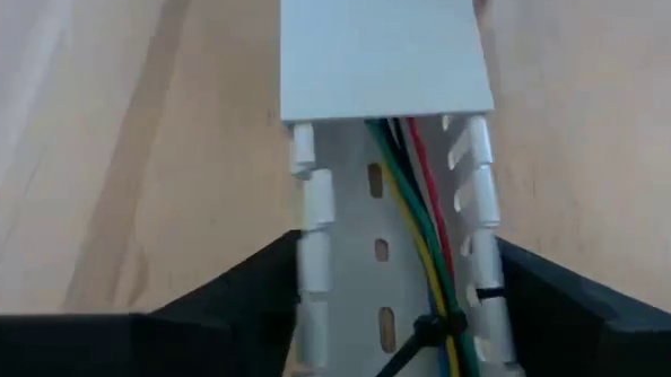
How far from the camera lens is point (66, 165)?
13.1 cm

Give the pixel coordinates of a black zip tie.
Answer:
(419, 334)

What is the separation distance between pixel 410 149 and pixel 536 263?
0.181 feet

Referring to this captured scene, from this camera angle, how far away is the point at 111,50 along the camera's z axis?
148 mm

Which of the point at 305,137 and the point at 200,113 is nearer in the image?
the point at 305,137

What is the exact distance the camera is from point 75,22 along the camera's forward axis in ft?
0.492

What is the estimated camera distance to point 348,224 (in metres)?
0.129

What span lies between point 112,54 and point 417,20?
0.121 meters

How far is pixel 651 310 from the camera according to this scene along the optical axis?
0.061 metres

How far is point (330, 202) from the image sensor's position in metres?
0.088

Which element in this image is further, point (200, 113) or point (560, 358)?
point (200, 113)

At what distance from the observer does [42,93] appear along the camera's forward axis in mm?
139

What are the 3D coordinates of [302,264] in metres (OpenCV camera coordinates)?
(-0.008, 0.018, 0.085)

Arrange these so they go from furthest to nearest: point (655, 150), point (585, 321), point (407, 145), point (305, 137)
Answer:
point (655, 150), point (407, 145), point (305, 137), point (585, 321)

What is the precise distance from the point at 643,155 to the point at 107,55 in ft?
0.748

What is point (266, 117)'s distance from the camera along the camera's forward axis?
0.144m

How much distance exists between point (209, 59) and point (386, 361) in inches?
5.20

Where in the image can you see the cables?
(419, 225)

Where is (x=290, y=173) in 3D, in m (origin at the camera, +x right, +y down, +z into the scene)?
(-0.016, -0.006, 0.137)
